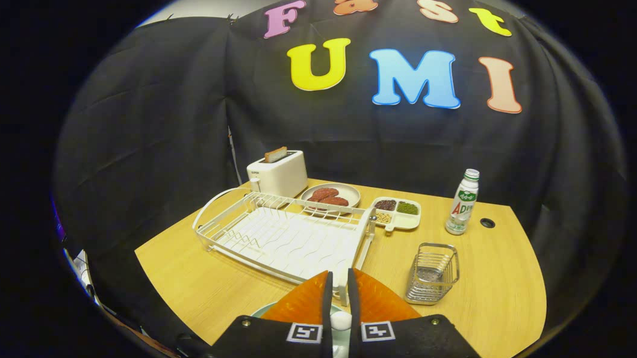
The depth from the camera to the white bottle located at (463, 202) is 38.0 cm.
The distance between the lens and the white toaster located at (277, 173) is 59.7 cm.
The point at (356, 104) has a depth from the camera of 73.8 cm.
